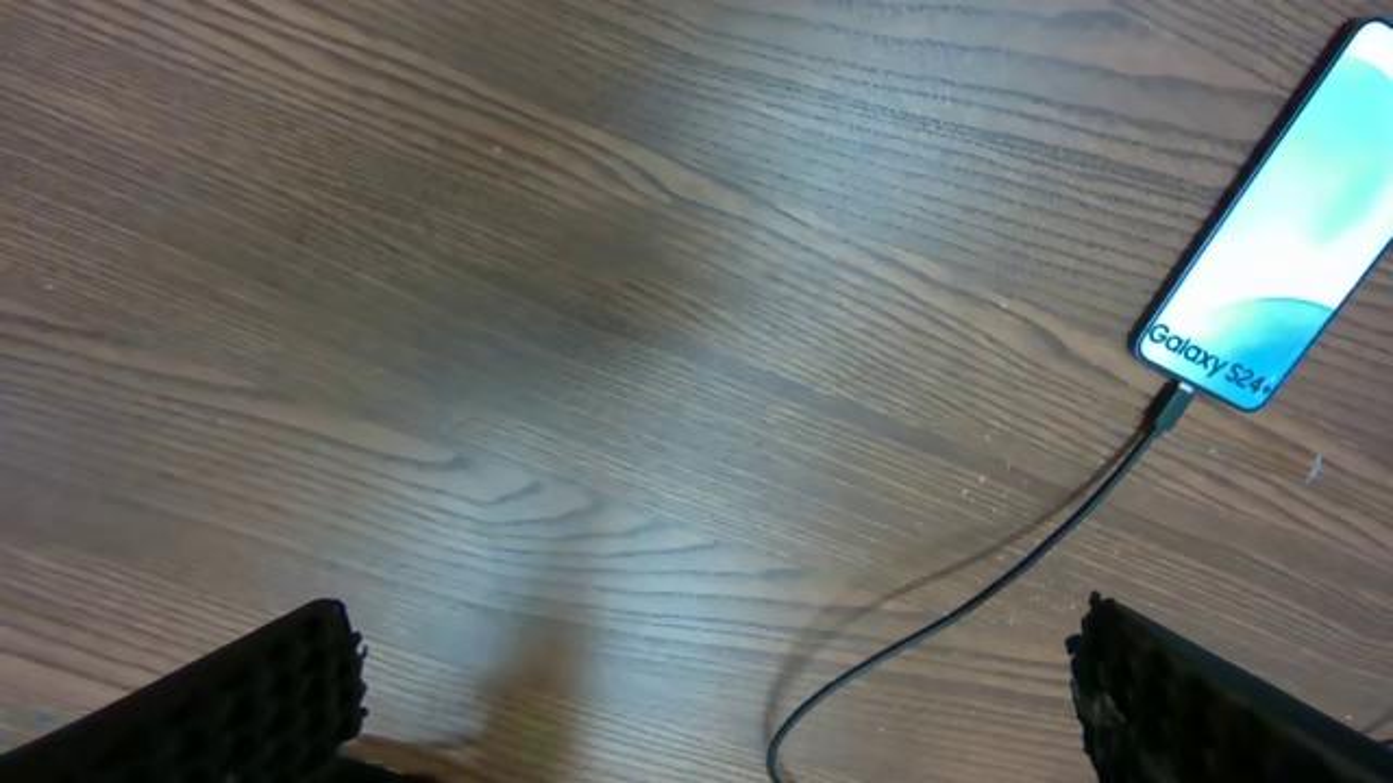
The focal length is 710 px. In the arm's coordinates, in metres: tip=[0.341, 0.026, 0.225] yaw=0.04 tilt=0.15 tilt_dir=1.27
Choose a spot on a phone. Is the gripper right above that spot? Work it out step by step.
Phone: pixel (1285, 253)
Where the gripper would land: (670, 306)
Error right in the image: about 0.271 m
Error up in the image: about 0.027 m
Image right, in the arm's axes = (cos(yaw), sin(yaw)) = (cos(0.04), sin(0.04)) = (0.999, 0.040)
Image up, in the arm's axes = (-sin(yaw), cos(yaw)) = (-0.040, 0.999)
Move = error right * image right + error up * image up = 0.271 * (0.999, 0.040) + 0.027 * (-0.040, 0.999) = (0.270, 0.038) m
New position = tip + move = (0.341, 0.026) + (0.270, 0.038) = (0.611, 0.064) m
Distance to move = sqrt(0.270^2 + 0.038^2) = 0.273 m
Lined up (within 0.02 m)? 0.273 >= 0.02, so no
